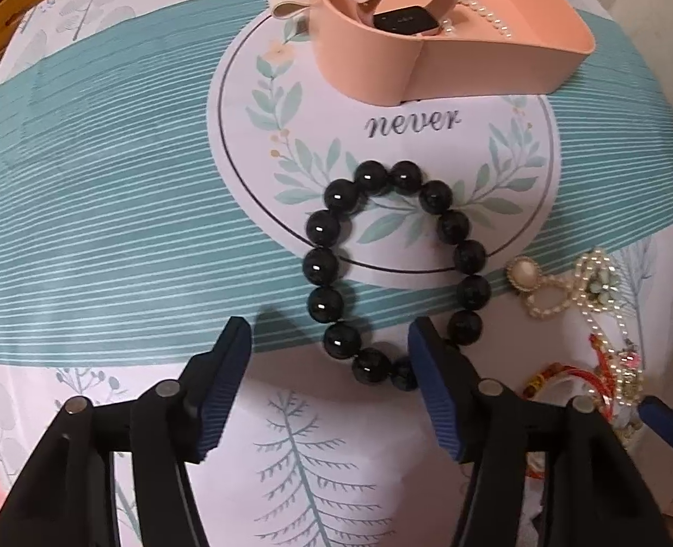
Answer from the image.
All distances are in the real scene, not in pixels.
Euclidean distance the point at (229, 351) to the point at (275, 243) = 0.060 m.
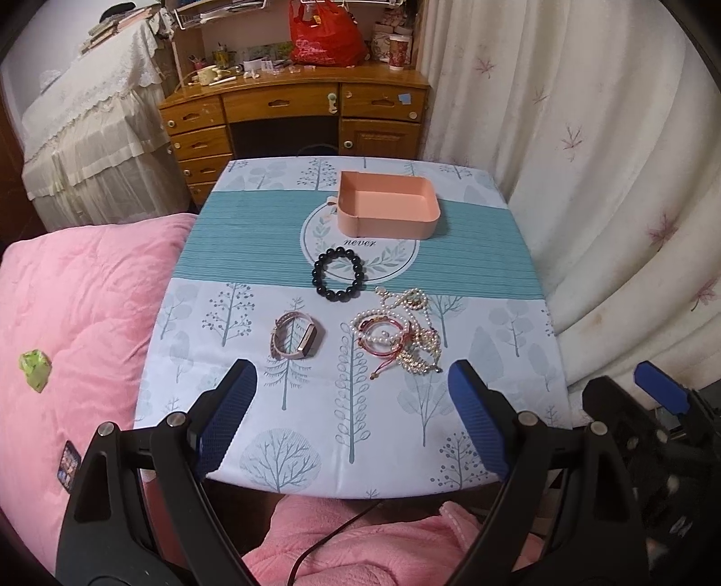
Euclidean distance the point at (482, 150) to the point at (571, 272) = 0.482 m.
